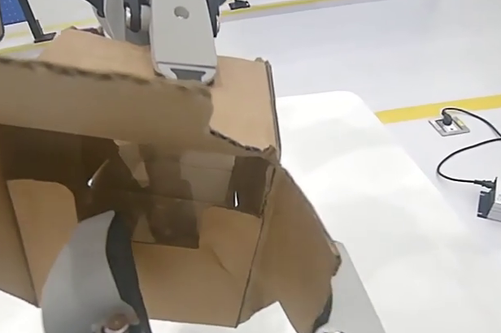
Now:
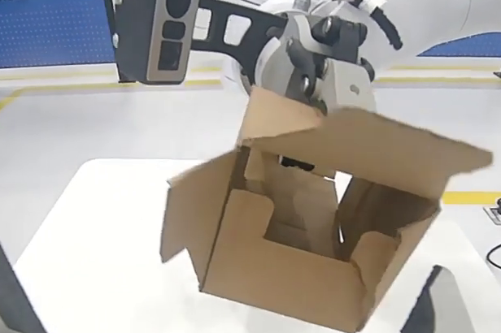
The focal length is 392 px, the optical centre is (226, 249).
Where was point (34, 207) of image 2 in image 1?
out of view
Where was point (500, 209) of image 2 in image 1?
[445, 119]
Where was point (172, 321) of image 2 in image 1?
hidden
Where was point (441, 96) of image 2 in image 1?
[376, 9]
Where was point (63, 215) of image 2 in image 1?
out of view
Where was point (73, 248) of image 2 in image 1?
out of view
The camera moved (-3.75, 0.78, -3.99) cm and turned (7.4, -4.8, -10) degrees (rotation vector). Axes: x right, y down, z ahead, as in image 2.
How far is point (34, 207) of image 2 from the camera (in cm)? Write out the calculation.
In image 1: out of view, so can't triangulate
Depth: about 170.4 cm
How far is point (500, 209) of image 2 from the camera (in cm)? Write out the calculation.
In image 1: (445, 119)
Lens distortion: too large to triangulate
Depth: about 160.4 cm
